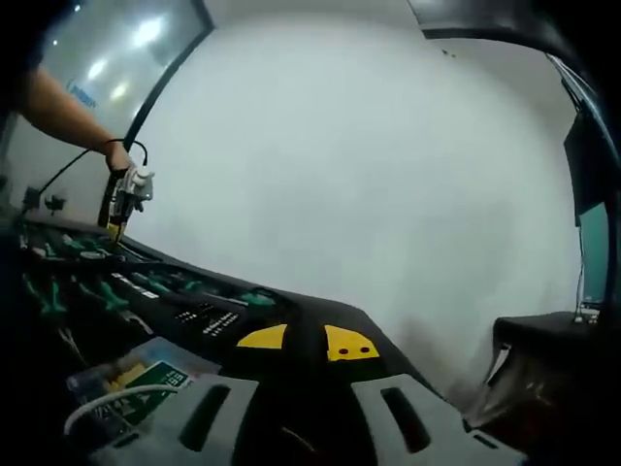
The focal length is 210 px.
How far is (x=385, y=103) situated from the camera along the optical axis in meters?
0.670

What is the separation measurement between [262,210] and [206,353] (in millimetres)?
550

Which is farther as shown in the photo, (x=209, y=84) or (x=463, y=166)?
(x=209, y=84)

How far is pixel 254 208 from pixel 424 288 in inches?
24.88

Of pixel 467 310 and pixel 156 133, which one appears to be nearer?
pixel 467 310

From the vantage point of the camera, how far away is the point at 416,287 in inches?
23.56

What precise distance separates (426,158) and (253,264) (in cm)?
72.1

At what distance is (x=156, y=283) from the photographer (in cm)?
24.5

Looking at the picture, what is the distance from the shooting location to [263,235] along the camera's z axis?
643 millimetres

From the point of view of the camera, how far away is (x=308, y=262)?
62.7cm

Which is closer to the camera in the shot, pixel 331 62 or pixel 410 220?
pixel 410 220

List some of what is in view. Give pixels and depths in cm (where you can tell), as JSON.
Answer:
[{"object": "green label", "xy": [146, 379]}, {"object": "white tabletop", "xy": [369, 175], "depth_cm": 64.3}, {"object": "dark stand", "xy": [543, 340]}]

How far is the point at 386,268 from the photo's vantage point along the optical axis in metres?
0.611

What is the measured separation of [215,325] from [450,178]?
0.836 metres

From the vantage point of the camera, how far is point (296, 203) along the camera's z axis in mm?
647

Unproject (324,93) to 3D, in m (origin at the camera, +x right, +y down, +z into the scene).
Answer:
(0.064, -0.556, 0.686)

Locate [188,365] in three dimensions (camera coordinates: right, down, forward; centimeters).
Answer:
(-8.7, 9.7, 10.7)

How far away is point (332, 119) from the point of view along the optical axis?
67.1 cm
